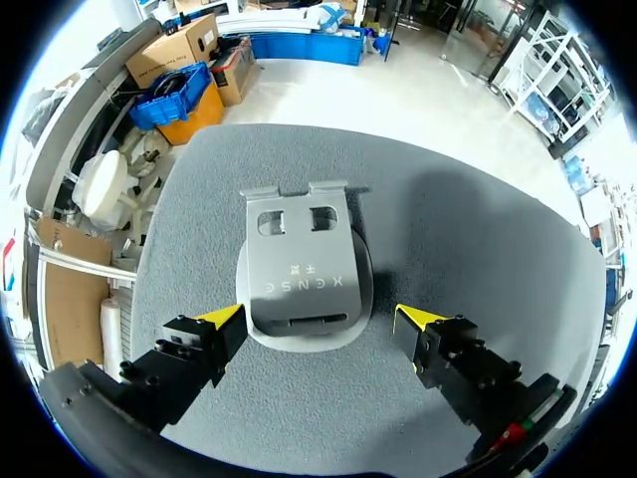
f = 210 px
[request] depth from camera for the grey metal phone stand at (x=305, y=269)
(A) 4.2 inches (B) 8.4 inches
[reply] (A) 4.2 inches
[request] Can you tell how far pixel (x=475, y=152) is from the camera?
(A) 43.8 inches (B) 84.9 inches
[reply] (A) 43.8 inches
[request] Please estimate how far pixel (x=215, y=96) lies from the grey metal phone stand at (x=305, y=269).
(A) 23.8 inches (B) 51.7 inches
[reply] (B) 51.7 inches
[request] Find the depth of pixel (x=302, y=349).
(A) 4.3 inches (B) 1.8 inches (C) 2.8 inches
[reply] (A) 4.3 inches
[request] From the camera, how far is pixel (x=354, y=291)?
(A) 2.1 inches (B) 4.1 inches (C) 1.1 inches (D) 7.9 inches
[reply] (B) 4.1 inches
